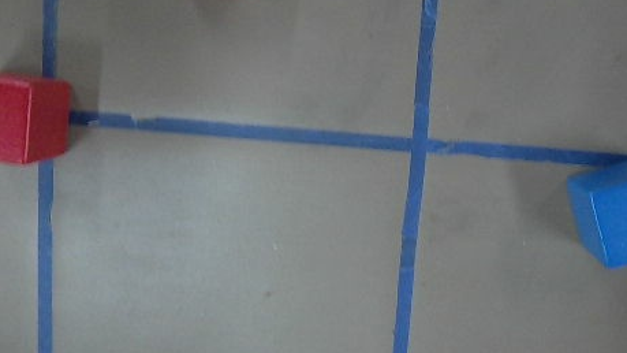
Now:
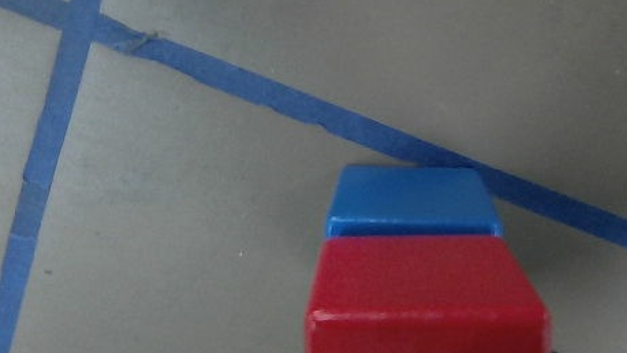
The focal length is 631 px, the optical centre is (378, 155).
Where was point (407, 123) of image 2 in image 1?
[593, 146]
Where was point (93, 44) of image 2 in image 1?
[427, 154]
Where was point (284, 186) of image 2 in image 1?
[539, 198]
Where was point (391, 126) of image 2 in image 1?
[585, 150]
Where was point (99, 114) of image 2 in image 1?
[436, 189]
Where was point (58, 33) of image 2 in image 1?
[409, 154]
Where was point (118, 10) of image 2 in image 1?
[437, 132]
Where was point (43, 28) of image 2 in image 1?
[401, 154]
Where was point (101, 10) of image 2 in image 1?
[429, 135]
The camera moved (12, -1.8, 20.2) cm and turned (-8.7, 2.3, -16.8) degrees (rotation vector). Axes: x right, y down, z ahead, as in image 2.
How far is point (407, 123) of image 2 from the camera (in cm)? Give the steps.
Match in image 1: (593, 146)
Lens distortion: small
With the camera's turn undone = (593, 146) rotated by (8.7, -2.3, 16.8) degrees = (574, 110)
Parallax in x = 574 − 407 = 167 px
Pixels from centre = 574 − 378 = 196 px
Depth = (focal length × move right − pixels from centre × move ahead) / parallax = (631 × 12 − 196 × 20.2) / 167 = (7572 − 3959.2) / 167 = 3612.8 / 167 = 21.6 cm
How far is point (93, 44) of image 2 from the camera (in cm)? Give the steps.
Match in image 1: (427, 154)
Lens distortion: small
With the camera's turn undone = (427, 154) rotated by (8.7, -2.3, 16.8) degrees = (414, 70)
Parallax in x = 414 − 93 = 321 px
Pixels from centre = 414 − 378 = 36 px
Depth = (focal length × move right − pixels from centre × move ahead) / parallax = (631 × 12 − 36 × 20.2) / 321 = (7572 − 727.2) / 321 = 6844.8 / 321 = 21.3 cm
